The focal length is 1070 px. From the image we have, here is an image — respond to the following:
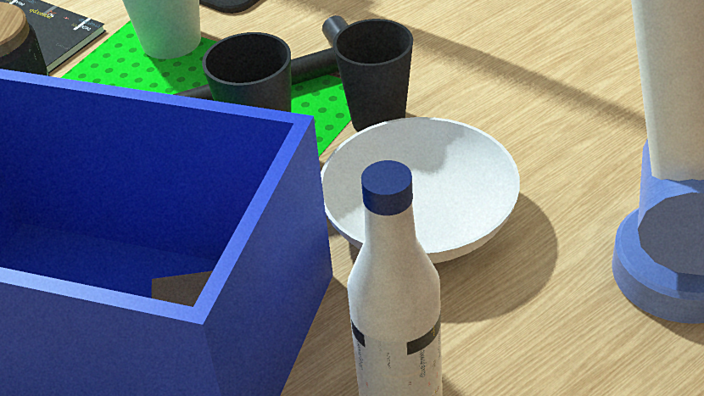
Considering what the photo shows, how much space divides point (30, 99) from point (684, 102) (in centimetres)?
48.8

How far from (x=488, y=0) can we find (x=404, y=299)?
58.5cm

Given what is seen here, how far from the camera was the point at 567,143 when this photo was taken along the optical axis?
3.228 ft

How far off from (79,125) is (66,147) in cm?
3.4

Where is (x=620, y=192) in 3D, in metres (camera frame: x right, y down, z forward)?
(0.235, -0.004, 0.932)

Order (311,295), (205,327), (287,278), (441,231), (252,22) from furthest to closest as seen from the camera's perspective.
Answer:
(252,22) → (441,231) → (311,295) → (287,278) → (205,327)

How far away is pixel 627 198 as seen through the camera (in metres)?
0.93

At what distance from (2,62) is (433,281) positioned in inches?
18.96

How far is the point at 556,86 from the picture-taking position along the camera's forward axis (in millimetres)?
1047

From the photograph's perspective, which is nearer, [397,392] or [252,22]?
[397,392]

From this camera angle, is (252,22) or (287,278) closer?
(287,278)

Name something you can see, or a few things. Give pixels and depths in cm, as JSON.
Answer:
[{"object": "bowl", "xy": [444, 182], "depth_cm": 94.9}, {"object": "cup", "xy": [374, 82], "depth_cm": 95.3}, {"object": "bottle", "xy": [394, 298], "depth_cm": 66.2}]

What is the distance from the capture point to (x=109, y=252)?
0.92m

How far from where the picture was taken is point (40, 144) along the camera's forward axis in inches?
34.19

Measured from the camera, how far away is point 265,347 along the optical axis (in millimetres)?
750

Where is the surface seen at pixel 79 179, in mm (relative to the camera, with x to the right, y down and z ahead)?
(-226, -15, 884)

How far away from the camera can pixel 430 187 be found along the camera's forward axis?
0.95 metres

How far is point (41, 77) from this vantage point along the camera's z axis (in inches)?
32.49
